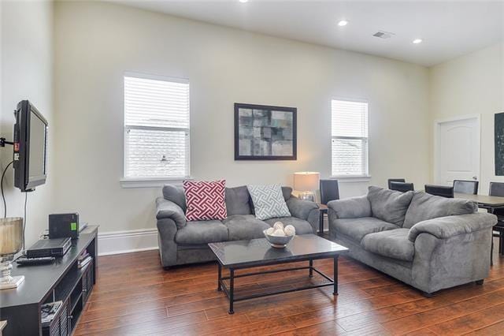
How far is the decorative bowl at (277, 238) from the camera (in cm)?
239.1
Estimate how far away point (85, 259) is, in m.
2.40
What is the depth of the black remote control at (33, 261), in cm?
187.6
